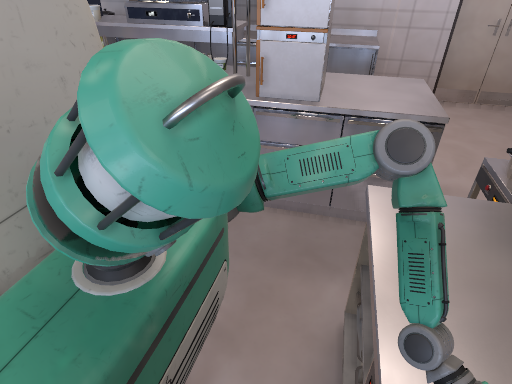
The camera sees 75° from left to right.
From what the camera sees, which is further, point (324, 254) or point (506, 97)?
point (506, 97)

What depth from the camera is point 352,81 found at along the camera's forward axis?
103.46 inches

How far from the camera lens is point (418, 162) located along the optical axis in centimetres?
56.5

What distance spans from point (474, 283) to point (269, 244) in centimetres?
151.0

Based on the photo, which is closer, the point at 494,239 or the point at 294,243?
the point at 494,239

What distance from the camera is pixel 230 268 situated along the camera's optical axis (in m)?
2.136

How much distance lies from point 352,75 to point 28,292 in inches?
112.76

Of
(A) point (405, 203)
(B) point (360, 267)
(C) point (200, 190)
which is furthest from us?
(B) point (360, 267)

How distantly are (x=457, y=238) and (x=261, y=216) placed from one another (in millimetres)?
1646

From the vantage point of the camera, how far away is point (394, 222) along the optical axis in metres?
1.132

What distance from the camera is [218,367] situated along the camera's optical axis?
1.599 metres

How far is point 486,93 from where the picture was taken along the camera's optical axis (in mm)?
4824

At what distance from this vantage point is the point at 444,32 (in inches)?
172.21

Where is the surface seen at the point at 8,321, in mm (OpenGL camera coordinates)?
(-232, -121, -313)

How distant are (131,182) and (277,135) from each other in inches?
85.51

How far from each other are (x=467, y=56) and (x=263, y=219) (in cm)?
412.2

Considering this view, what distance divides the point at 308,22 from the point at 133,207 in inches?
79.65

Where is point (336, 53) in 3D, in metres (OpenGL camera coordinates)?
(1.016, 1.748, -4.213)

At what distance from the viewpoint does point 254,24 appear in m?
4.873

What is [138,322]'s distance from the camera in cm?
31.8

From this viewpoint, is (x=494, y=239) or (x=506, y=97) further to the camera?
(x=506, y=97)

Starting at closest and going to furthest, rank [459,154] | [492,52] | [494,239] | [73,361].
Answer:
[73,361]
[494,239]
[459,154]
[492,52]

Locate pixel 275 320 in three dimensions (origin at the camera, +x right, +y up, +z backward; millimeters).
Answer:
(106, -700, -1820)
